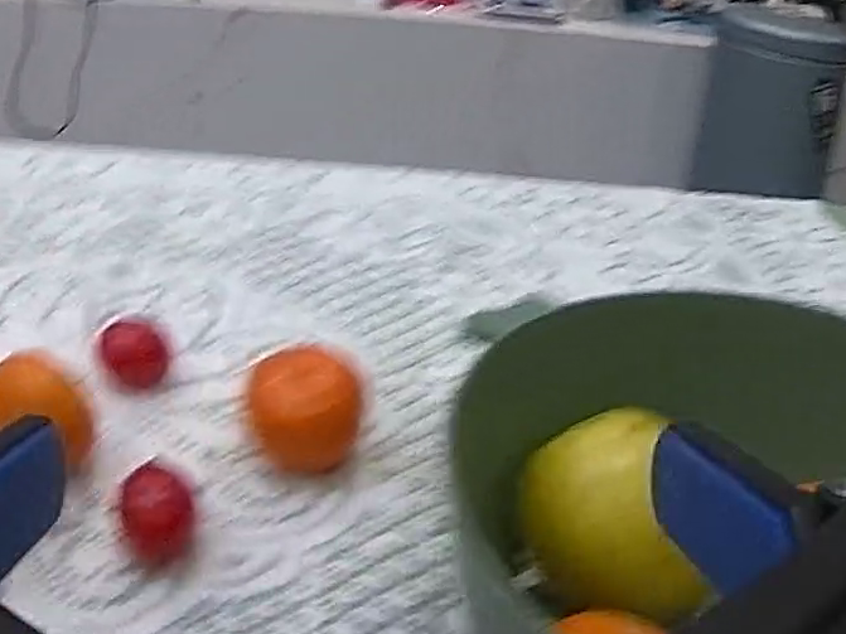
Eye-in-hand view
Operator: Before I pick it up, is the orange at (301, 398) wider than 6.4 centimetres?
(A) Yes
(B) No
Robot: B
